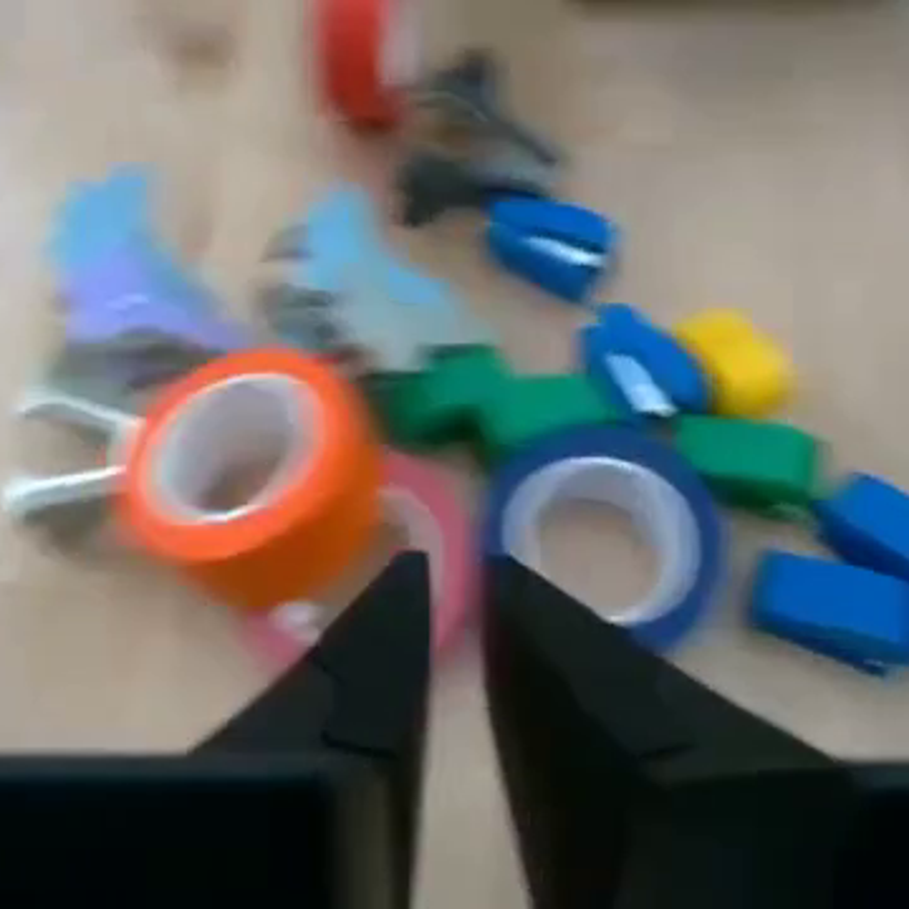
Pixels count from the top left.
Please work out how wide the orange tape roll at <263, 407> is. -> ~6.3 cm
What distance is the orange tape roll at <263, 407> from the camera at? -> ~20.4 cm
